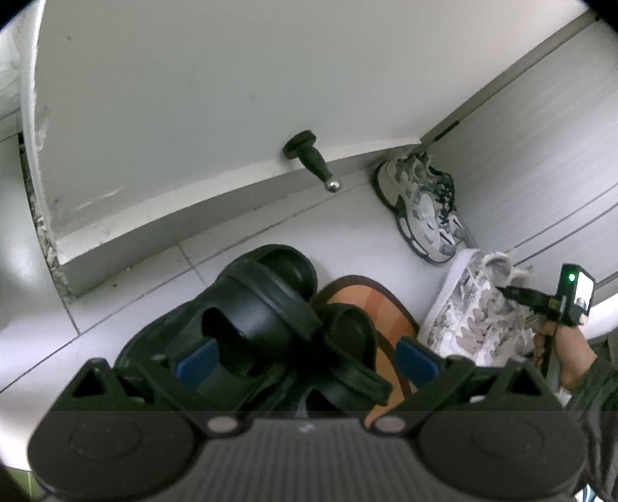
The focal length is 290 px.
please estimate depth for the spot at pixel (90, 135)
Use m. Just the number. 0.105
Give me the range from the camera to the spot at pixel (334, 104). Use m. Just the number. 0.265
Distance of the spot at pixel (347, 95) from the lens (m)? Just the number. 0.261
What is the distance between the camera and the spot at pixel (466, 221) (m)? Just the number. 0.805
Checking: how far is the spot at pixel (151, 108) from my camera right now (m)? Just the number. 0.123
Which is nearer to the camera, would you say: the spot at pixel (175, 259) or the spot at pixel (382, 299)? spot at pixel (175, 259)
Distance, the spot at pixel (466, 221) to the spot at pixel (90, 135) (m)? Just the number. 0.943
